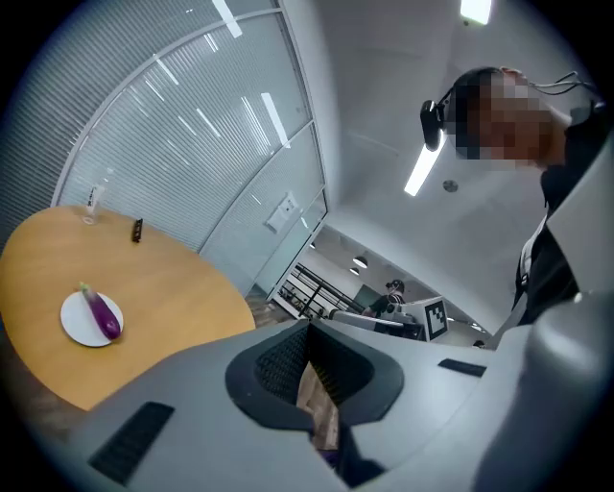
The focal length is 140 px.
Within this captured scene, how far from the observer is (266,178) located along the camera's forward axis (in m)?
1.307

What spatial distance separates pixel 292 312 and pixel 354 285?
254.7 cm

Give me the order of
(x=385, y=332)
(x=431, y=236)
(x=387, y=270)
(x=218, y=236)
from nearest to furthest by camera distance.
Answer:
(x=385, y=332)
(x=218, y=236)
(x=431, y=236)
(x=387, y=270)

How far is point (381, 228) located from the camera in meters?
3.293

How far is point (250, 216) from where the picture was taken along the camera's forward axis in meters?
1.427

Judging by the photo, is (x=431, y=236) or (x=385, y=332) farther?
(x=431, y=236)

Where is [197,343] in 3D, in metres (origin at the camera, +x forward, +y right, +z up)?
(0.310, -0.321, -0.283)

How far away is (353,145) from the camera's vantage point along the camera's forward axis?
223.8cm

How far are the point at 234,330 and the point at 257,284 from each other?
2038 mm

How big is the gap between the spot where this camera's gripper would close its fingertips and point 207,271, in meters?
0.892

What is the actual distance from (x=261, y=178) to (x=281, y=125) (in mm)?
526

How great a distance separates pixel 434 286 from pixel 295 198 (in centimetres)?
369.0

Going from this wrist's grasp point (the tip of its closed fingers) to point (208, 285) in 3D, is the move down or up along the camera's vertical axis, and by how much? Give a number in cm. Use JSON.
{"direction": "down", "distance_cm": 15.0}

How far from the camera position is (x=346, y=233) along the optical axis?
3.322 metres

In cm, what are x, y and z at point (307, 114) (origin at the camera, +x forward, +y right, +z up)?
(121.4, -0.8, 137.1)

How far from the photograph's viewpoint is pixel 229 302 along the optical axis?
2.126 feet

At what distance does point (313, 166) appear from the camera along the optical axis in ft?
6.004

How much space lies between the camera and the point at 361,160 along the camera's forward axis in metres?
2.457

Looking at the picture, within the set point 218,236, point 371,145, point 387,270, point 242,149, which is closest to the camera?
point 242,149

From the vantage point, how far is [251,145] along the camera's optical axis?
990 millimetres

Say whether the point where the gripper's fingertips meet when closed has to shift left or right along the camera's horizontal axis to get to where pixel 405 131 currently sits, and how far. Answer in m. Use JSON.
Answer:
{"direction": "right", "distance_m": 1.326}

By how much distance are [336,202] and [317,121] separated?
6.580 feet

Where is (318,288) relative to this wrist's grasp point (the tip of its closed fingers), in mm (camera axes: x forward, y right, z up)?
(3042, 210, -906)

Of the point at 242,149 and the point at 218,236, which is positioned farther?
the point at 218,236

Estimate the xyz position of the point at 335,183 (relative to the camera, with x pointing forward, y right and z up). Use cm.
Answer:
(264.6, 52.1, 121.2)

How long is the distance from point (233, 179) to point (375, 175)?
2.576 m
